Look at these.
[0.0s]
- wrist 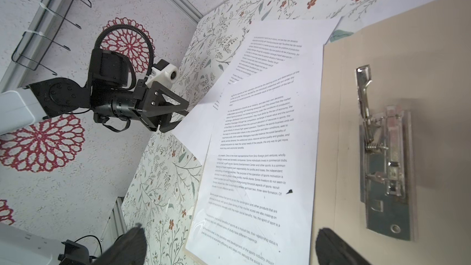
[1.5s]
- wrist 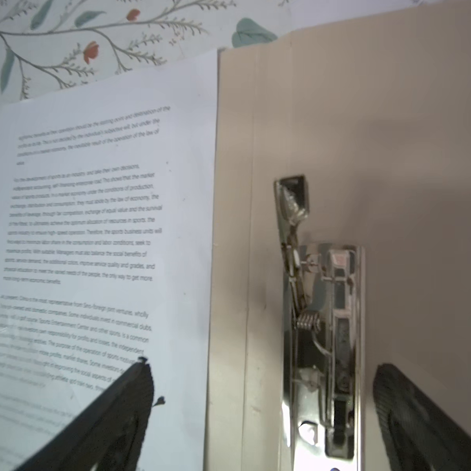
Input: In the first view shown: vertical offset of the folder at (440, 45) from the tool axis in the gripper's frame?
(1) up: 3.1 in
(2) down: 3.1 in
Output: (1) up: 3.1 in
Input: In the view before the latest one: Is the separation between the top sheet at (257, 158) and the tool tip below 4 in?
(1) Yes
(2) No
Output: (2) No
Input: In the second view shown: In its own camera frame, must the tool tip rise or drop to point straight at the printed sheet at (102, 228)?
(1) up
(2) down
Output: (1) up
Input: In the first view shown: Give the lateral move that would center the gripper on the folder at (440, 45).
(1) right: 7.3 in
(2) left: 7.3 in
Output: (1) right: 7.3 in
